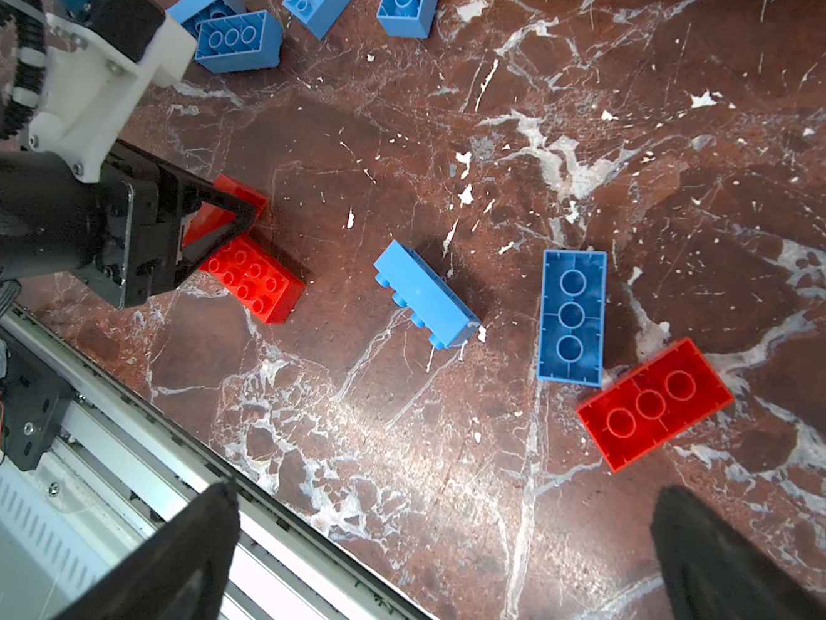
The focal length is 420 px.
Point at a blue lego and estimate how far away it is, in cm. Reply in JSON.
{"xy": [424, 294], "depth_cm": 23.6}
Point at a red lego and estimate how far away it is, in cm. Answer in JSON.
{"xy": [674, 390], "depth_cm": 20.3}
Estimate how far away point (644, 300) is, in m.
0.231
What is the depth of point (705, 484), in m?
0.210
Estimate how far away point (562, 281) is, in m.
0.228
